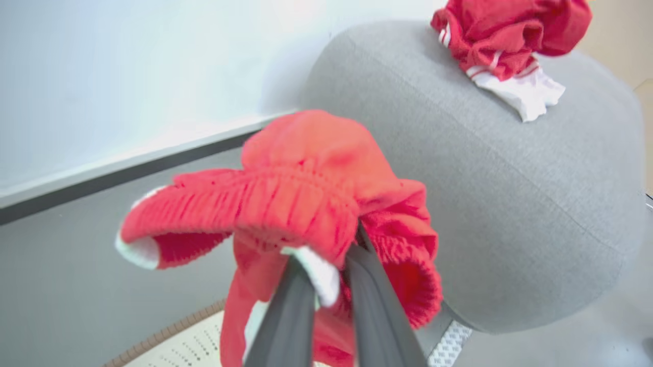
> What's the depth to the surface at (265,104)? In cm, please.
58.8cm
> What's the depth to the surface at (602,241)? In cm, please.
26.3cm
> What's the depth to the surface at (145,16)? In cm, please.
32.7cm
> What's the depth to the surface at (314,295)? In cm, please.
7.1cm
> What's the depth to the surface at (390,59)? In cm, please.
36.4cm
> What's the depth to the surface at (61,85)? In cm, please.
32.0cm
